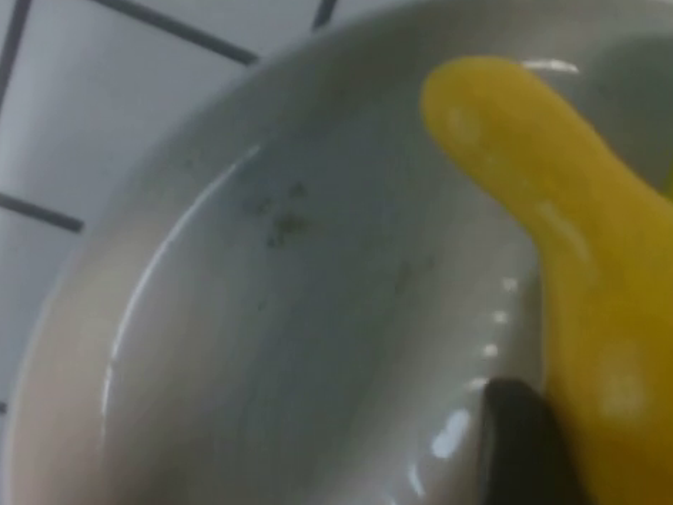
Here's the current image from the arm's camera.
> camera to the point at column 377, row 150 distance pls
Reply in plain English.
It's about 16.2cm away.
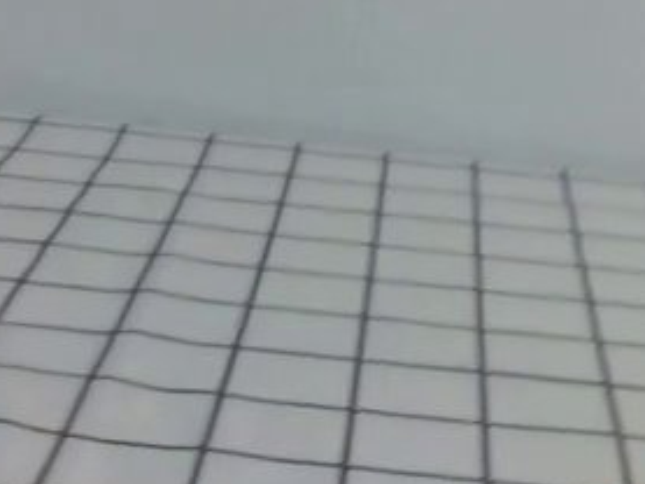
> camera to the point at column 608, row 91 distance pls
Reply in plain English.
It's about 73.7cm away.
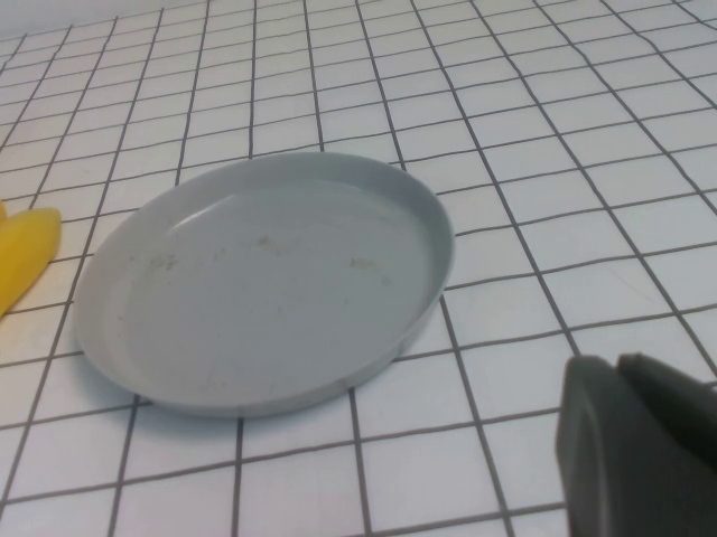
> camera to the grey plate at column 262, row 281 distance pls
Reply in plain English.
It's about 35.4cm away.
